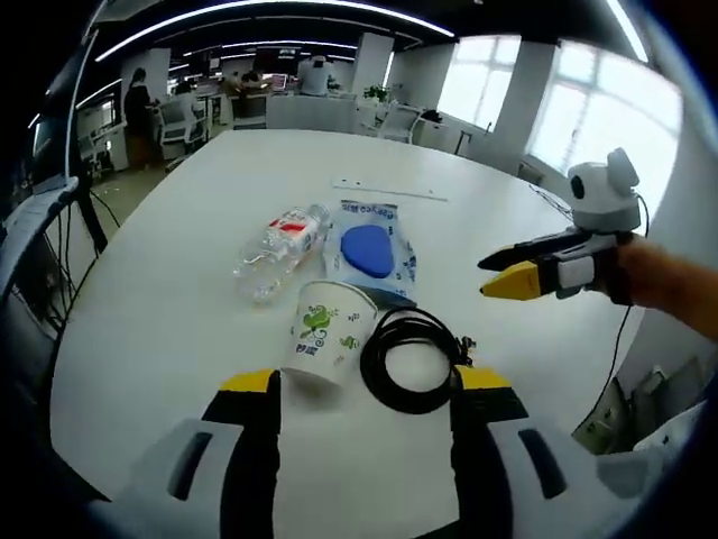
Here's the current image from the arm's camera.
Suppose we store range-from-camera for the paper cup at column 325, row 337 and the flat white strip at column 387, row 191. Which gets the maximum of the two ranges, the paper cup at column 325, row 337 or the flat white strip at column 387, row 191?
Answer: the flat white strip
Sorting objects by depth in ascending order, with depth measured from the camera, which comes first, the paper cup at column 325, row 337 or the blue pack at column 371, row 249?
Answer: the paper cup
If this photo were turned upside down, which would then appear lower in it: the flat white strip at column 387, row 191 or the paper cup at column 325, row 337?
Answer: the flat white strip
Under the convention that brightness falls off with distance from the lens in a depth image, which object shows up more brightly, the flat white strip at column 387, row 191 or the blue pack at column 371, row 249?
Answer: the blue pack
